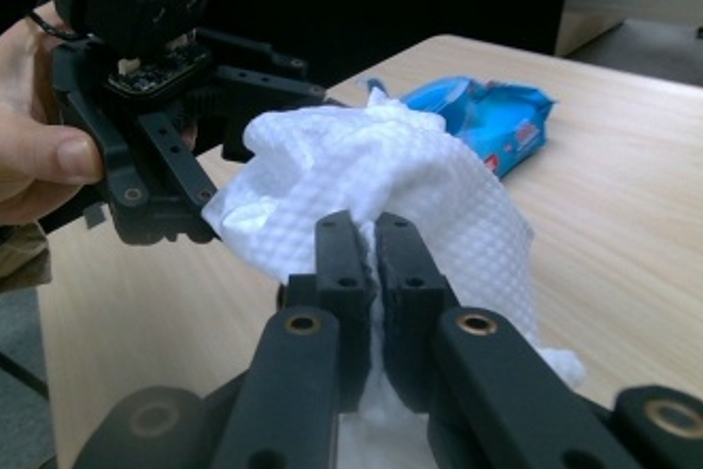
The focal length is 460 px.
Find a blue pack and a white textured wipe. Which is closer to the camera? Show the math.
Blue pack: pixel (493, 111), depth ≈ 38.6 cm
White textured wipe: pixel (372, 162), depth ≈ 11.2 cm
Compare the depths: 11.2 < 38.6
Closer: white textured wipe
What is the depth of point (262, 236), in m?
0.109
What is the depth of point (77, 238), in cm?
48.4
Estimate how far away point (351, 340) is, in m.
0.078
